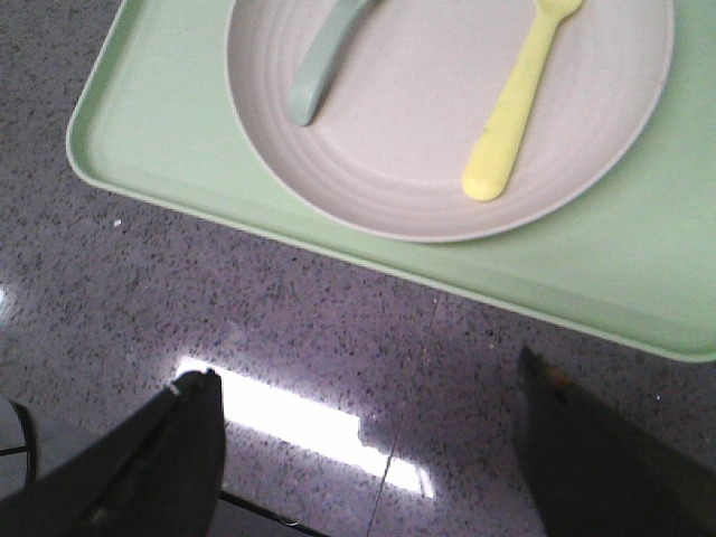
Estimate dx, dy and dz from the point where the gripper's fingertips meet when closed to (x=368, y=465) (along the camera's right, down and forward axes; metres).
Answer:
(0.004, 0.071, 0.154)

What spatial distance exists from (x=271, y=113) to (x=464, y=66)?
11.1 cm

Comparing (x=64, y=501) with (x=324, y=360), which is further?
(x=324, y=360)

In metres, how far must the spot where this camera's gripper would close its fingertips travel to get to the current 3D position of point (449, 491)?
0.171

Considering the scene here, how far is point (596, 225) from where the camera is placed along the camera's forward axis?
0.276 meters

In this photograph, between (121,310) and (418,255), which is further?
(121,310)

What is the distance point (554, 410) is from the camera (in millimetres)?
94

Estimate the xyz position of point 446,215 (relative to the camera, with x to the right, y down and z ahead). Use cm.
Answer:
(4.7, -2.1, 28.2)

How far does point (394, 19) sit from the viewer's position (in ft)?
1.054

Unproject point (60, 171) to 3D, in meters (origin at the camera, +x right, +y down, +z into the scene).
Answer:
(-0.179, -0.051, 0.339)

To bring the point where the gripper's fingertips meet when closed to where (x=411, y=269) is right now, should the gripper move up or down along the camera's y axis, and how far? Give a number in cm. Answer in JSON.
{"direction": "up", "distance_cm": 2.5}

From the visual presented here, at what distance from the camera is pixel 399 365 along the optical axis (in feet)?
0.915

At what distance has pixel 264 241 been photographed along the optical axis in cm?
30.7

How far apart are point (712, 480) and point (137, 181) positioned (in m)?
0.314

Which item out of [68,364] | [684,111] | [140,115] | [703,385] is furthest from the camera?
[140,115]

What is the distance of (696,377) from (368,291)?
0.158 meters

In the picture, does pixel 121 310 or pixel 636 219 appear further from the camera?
pixel 121 310

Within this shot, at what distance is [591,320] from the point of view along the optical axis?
0.863ft

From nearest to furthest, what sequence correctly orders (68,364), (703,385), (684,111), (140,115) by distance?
(703,385), (684,111), (68,364), (140,115)

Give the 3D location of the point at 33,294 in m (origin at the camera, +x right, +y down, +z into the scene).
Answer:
(-0.187, 0.023, 0.323)

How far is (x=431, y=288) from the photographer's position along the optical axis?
285 millimetres

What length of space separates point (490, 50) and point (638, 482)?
27.9 centimetres

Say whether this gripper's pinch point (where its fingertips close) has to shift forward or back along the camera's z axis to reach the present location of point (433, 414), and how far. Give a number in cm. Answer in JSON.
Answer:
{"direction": "forward", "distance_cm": 15.4}

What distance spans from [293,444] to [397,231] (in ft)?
0.393

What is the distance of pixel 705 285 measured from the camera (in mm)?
261

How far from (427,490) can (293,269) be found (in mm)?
130

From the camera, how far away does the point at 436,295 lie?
284 mm
